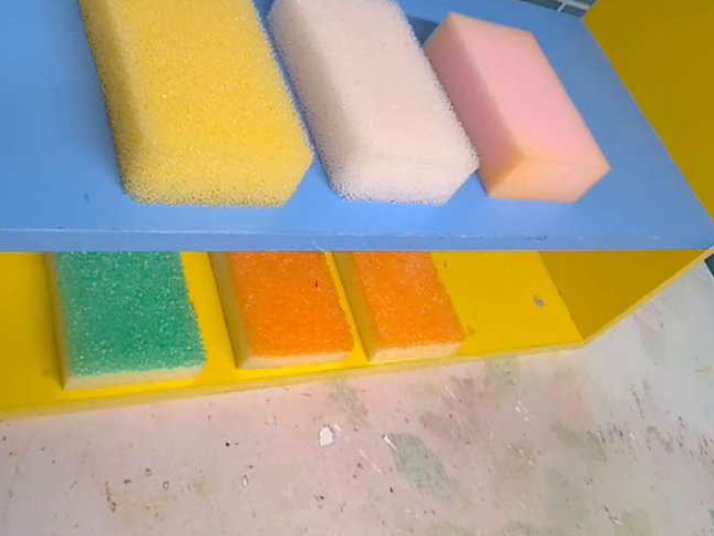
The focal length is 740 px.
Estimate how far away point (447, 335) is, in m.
0.484
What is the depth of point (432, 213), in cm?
35.5
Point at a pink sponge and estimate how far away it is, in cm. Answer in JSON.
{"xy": [519, 112], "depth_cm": 38.8}
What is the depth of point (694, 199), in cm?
50.9
